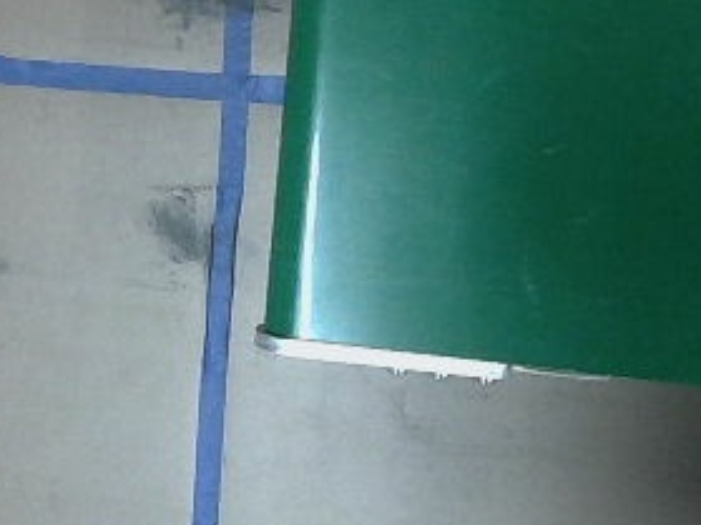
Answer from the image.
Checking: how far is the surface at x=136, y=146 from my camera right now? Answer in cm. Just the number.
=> 43.9
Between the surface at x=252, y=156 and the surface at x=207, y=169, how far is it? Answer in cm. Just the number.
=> 1.8
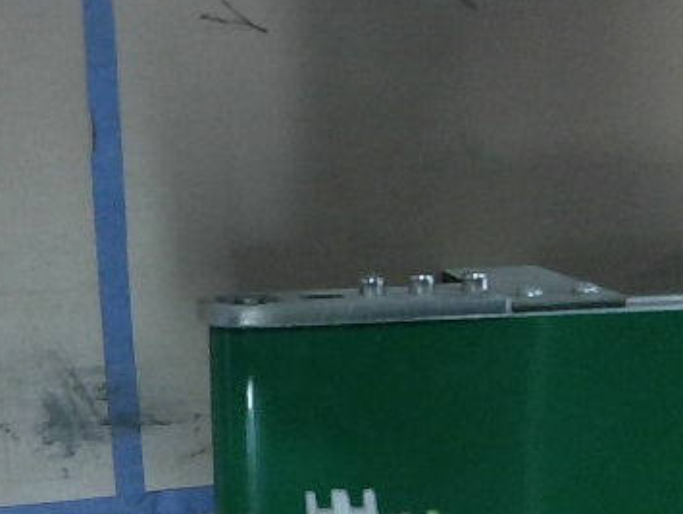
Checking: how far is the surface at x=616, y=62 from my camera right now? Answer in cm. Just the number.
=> 31.0
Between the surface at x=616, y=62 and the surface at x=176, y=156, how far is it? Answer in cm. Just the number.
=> 15.1
